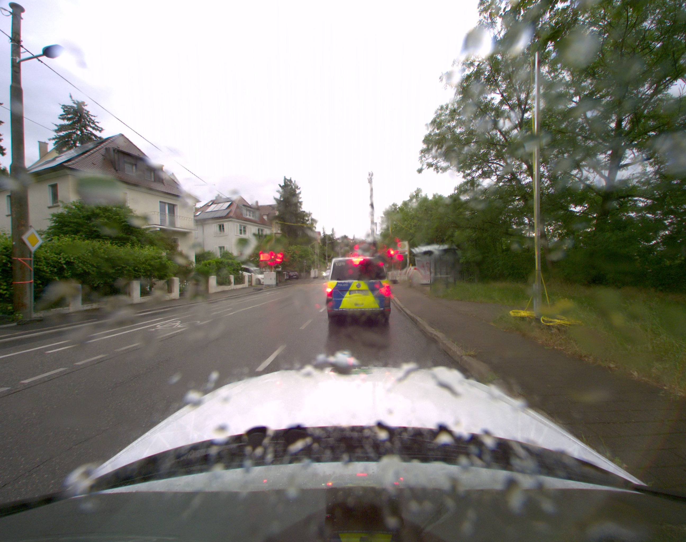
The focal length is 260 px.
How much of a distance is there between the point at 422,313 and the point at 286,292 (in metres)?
11.5

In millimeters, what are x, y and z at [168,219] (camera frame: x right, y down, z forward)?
(-14898, -4114, 21371)

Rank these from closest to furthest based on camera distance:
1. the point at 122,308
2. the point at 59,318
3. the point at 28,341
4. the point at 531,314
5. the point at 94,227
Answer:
the point at 531,314 < the point at 28,341 < the point at 59,318 < the point at 122,308 < the point at 94,227

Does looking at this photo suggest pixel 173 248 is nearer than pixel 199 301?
No

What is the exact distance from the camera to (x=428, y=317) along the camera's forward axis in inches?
293

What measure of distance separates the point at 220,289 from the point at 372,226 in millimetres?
43664

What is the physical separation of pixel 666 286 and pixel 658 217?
112 inches

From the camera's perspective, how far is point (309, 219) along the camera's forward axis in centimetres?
6319

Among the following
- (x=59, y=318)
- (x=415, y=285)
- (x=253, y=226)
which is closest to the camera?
(x=59, y=318)

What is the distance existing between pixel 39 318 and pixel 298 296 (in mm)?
9861

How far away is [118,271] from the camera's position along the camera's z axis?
1102cm

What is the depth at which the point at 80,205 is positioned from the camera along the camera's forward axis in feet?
45.8

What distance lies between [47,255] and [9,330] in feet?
9.61

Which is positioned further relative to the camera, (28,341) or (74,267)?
(74,267)

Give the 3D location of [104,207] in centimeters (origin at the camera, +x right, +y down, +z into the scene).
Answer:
(-1323, -333, 1397)

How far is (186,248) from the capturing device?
23.7 meters

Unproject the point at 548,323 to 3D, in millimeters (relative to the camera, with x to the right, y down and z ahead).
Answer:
(3404, 894, 4348)

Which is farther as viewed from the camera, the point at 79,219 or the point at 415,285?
the point at 415,285

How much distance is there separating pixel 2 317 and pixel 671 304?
62.3 feet

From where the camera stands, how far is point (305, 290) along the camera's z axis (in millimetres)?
18710

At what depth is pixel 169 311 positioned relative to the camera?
396 inches

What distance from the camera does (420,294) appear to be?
45.3 ft

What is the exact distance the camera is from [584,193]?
518 inches
